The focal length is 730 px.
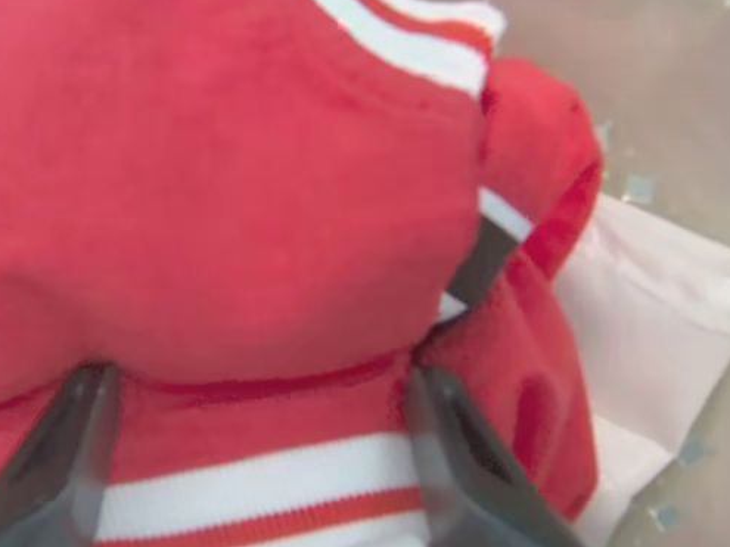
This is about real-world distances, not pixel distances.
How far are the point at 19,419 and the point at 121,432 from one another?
14 mm

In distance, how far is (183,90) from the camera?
0.094m

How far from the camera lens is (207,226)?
3.66 inches

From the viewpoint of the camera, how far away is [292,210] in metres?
0.095

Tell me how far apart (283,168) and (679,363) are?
0.084 m

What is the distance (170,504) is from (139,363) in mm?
20

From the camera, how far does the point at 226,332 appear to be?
92mm

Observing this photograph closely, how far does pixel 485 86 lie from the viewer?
0.106 meters

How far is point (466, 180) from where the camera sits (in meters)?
0.100

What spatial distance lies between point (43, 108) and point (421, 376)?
0.062 meters

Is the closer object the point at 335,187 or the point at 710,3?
the point at 335,187

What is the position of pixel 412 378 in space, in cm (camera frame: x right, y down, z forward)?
(0.7, 1.5, 10.4)

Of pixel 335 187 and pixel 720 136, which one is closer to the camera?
pixel 335 187

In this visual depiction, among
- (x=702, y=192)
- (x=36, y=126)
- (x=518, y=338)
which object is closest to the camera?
(x=36, y=126)

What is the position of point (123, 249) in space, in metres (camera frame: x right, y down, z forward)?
(-0.031, -0.003, 0.090)

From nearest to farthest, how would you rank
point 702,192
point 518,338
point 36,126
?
point 36,126
point 518,338
point 702,192

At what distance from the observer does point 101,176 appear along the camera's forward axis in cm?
9.0

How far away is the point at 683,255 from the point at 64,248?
0.109 m

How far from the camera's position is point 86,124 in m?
0.091

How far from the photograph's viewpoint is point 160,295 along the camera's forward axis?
9.1cm

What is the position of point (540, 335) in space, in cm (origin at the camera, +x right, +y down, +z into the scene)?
(2.7, 1.0, 11.6)

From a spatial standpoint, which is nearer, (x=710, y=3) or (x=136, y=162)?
(x=136, y=162)

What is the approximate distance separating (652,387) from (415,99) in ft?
0.249
